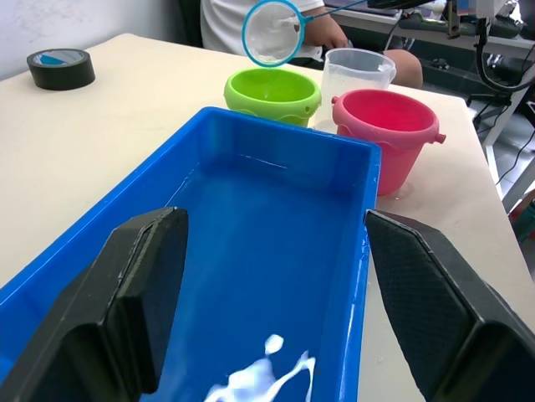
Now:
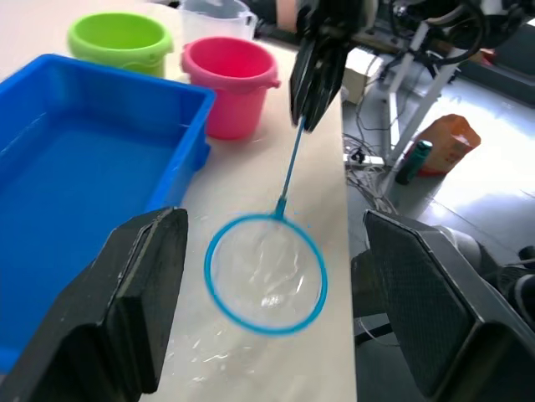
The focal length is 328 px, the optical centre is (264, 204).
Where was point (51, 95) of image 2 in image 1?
[207, 145]
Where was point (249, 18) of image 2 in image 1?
[393, 71]
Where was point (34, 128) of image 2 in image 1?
[191, 177]
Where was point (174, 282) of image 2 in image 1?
on the gripper
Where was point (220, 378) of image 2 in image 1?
out of view
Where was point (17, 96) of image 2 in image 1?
[186, 146]
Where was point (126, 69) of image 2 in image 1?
[282, 121]
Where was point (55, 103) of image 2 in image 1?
[209, 153]
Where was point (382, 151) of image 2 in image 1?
hidden
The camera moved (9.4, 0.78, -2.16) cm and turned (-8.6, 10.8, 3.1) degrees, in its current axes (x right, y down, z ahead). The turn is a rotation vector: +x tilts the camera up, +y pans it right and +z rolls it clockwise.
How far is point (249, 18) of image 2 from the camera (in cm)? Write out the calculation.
Same point in image 1: (393, 71)
Lens distortion: small
Corrected for the turn = (393, 71) rotated by (8.6, -10.8, -3.1) degrees = (324, 13)
Parallax in x = 324 - 249 = 75 px
Pixels from centre = 324 - 264 = 60 px
Depth = (focal length * move right - pixels from centre * move ahead) / parallax = (328 * 9.4 - 60 * (-2.16)) / 75 = (3083.2 - (-129.6)) / 75 = 3212.8 / 75 = 42.8 cm
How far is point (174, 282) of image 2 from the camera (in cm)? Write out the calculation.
Same point in image 1: it moves with the camera, so can't triangulate
Depth by eye ≈ 8.0 cm
